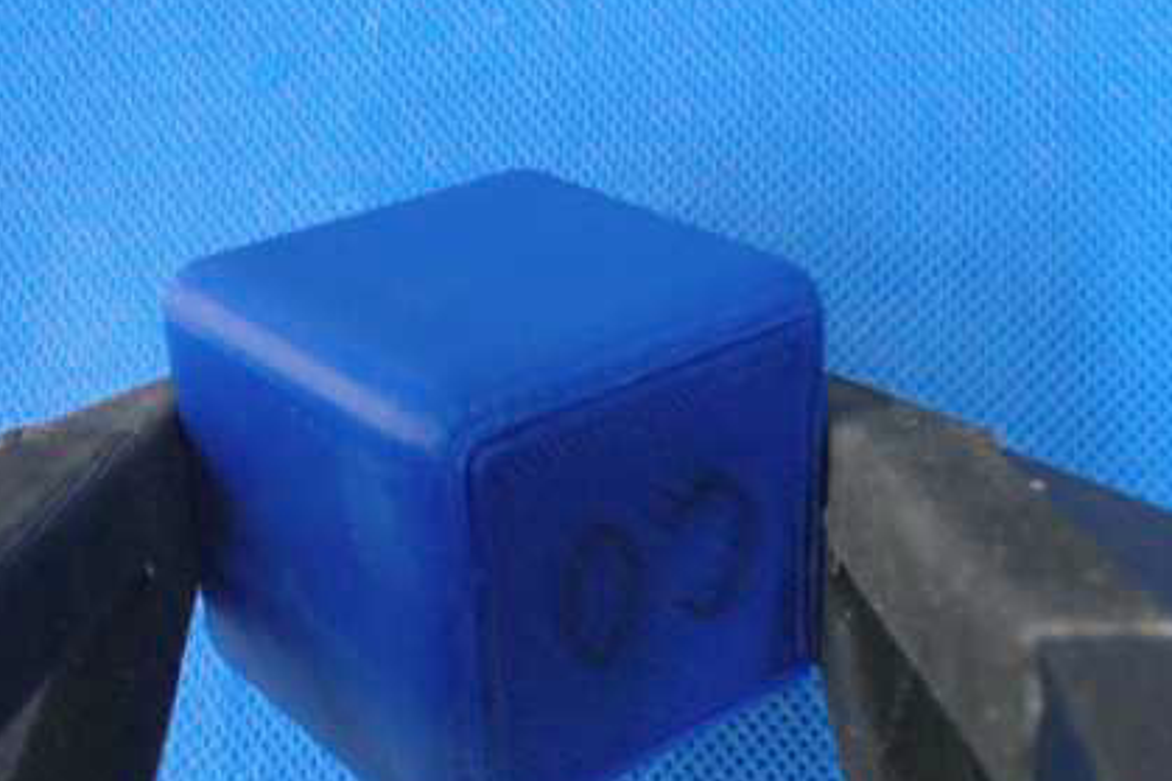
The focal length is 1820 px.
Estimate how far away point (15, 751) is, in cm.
12.5
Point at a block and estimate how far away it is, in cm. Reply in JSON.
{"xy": [434, 351], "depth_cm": 12.6}
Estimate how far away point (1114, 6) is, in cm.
19.4
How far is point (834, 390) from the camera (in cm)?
14.5
